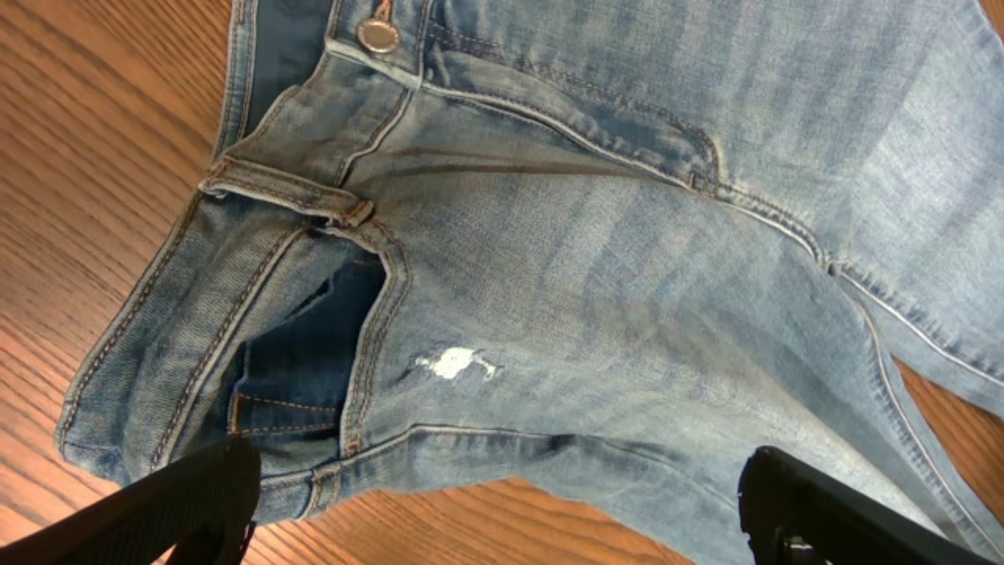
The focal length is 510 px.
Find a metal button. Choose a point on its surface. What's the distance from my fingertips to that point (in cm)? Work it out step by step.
Where the fingertips would meet: at (498, 464), depth: about 9.5 cm
Metal button: at (378, 33), depth: about 22.1 cm
Ahead = object depth - fingertip depth = 22.1 - 9.5 = 12.6 cm
Right of the fingertips: about -5.3 cm
Down from the fingertips: about -14.3 cm
Distance = sqrt(ahead^2 + right^2 + down^2) = sqrt(12.6^2 + (-5.3)^2 + (-14.3)^2) = 19.8 cm
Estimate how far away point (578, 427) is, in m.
0.292
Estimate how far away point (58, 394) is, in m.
0.233
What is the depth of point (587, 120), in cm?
25.6
